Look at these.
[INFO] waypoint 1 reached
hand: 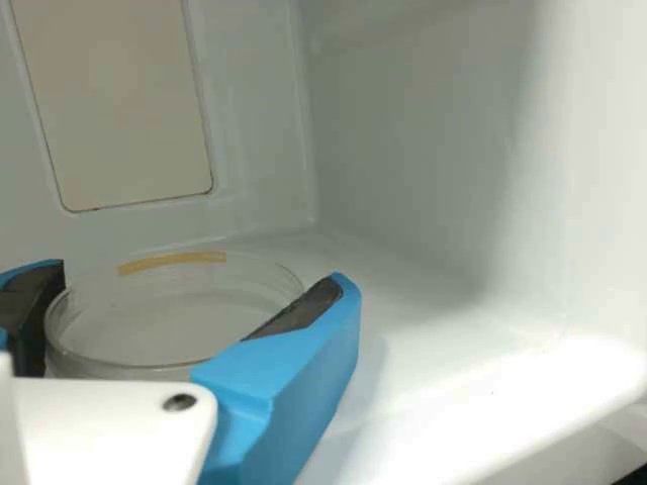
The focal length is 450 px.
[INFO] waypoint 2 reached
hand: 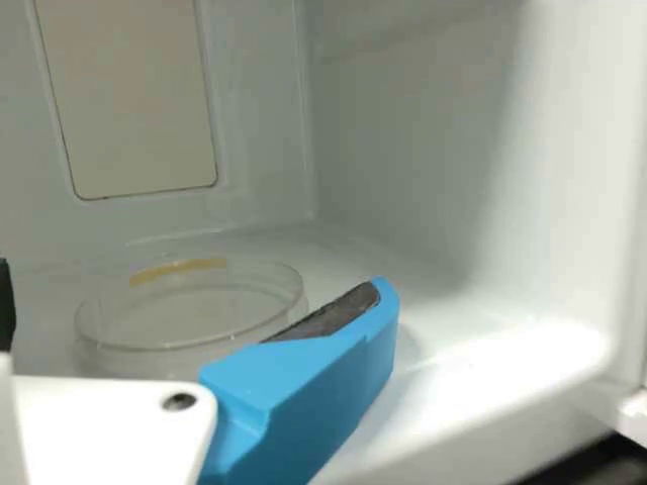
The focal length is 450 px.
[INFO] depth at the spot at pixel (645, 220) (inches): 4.5
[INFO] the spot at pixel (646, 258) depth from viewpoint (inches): 4.6
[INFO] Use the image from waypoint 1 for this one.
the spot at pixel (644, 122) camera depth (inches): 4.2
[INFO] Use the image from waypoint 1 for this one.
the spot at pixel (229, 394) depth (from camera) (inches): 2.7
